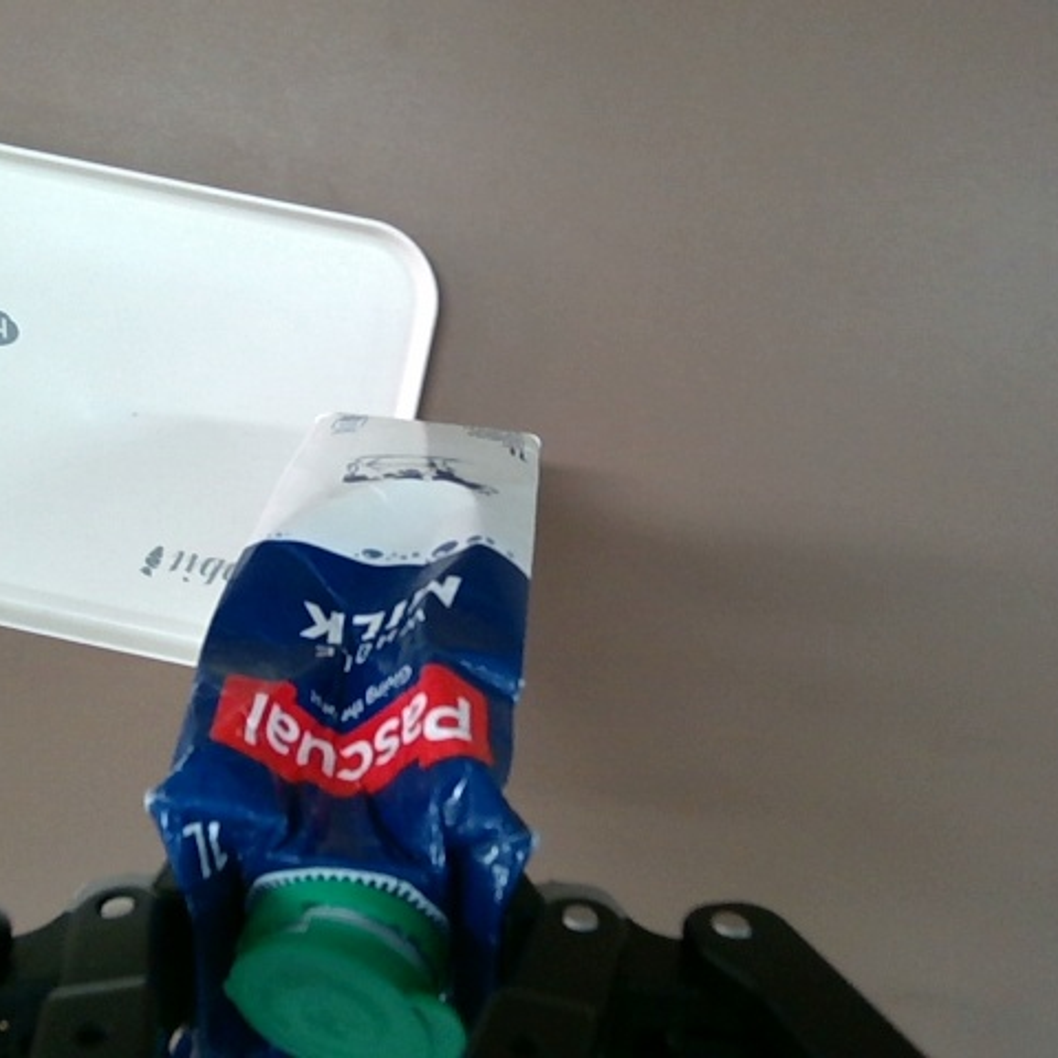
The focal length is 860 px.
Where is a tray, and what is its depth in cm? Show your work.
Pixel: (42, 373)
Edges: (14, 625), (109, 168)
Apparent span = sqrt((109 - 14)^2 + (625 - 168)^2) = 467 px
Physical span ≈ 22.4 cm
Distance = focal length * physical span / apparent span = 860 * 22.4 / 467 = 41.3 cm
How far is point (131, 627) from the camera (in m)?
0.43
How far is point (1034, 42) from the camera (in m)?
0.34
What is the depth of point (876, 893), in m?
0.45
